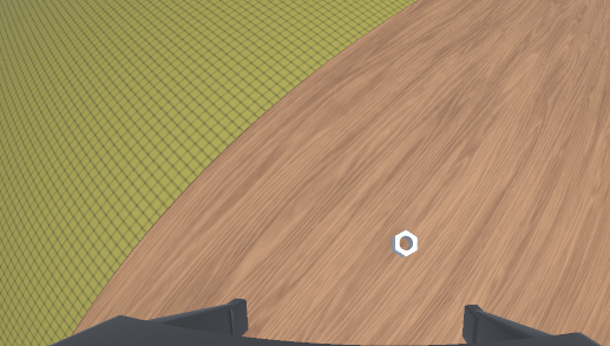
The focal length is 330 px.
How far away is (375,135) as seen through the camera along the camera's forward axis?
11.70 inches

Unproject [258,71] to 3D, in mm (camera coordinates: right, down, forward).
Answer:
(-169, -353, 1110)

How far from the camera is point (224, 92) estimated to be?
107.6 cm

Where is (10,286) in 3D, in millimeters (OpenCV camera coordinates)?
(-1113, 340, 818)

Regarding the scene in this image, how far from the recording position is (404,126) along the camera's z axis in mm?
302

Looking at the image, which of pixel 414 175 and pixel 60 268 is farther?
pixel 60 268

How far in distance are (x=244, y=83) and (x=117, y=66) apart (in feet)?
1.78

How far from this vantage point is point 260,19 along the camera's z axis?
119.5 cm

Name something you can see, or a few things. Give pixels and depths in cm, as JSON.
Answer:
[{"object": "nut", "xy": [408, 239], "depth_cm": 26.1}]

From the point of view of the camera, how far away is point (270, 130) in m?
0.29

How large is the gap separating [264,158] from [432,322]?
0.20 metres

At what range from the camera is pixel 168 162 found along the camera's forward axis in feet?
3.24

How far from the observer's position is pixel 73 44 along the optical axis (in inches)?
45.13

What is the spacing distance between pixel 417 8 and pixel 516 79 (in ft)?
0.51

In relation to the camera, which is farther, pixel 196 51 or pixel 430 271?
pixel 196 51

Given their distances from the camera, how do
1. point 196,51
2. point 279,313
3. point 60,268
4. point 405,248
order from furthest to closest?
1. point 196,51
2. point 60,268
3. point 405,248
4. point 279,313

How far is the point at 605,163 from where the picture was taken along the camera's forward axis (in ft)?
1.02

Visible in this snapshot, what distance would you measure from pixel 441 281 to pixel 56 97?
1.46 metres
